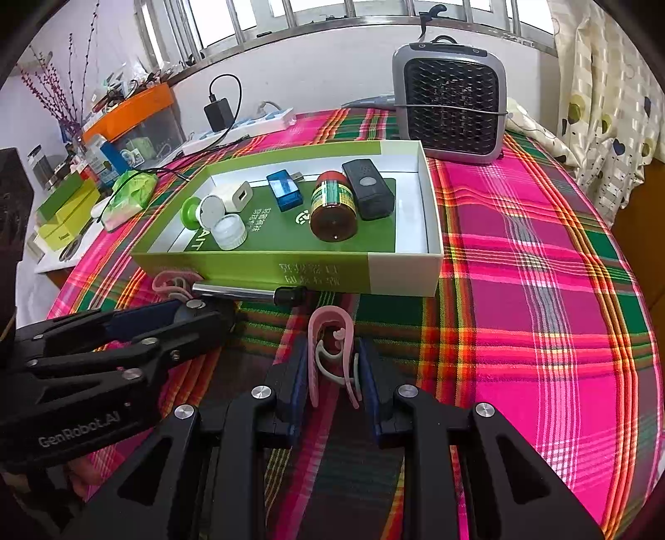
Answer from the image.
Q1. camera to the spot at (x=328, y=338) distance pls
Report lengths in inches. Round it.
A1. It's roughly 5 in from the lens.

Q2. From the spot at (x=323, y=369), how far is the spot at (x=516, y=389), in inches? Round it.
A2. roughly 4 in

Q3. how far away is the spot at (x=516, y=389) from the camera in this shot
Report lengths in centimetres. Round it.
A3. 9 cm from the camera.

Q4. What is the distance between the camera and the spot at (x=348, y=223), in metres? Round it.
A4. Depth: 0.17 m.

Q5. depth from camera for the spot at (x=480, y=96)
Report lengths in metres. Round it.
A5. 0.16 m from the camera.

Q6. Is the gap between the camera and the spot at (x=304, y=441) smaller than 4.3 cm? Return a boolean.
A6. False

